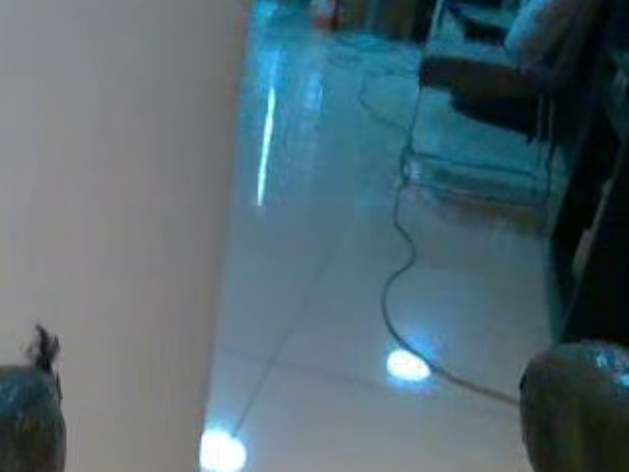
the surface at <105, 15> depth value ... 46.3 cm.
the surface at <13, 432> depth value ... 7.8 cm.
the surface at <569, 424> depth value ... 9.3 cm.
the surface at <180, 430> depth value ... 82.4 cm.
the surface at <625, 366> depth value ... 8.9 cm.
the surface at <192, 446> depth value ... 88.0 cm.
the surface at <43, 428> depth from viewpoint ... 8.8 cm.
